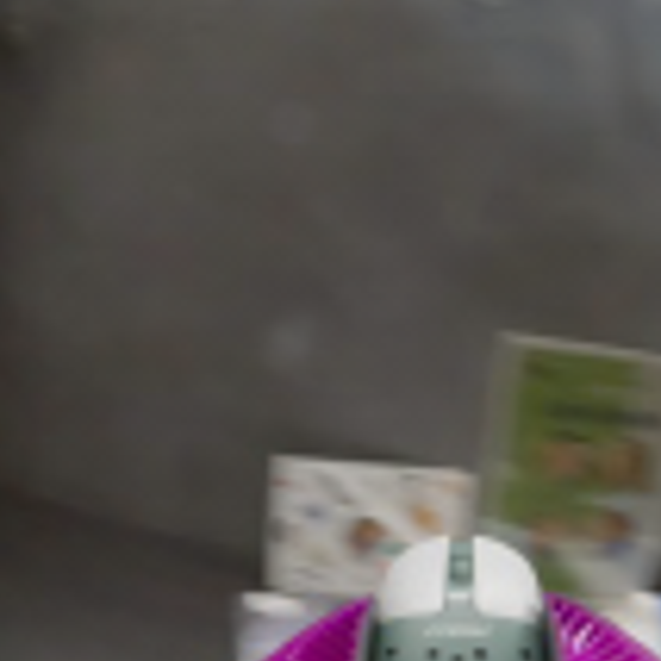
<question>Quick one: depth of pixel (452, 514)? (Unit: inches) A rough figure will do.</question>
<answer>23 inches.</answer>
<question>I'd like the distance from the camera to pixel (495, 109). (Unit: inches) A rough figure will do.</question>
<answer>22 inches.</answer>
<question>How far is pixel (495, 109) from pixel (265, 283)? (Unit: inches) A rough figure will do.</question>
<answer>12 inches.</answer>
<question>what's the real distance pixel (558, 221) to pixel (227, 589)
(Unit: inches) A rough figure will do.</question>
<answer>21 inches.</answer>
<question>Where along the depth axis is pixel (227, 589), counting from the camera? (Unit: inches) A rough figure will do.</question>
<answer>22 inches.</answer>
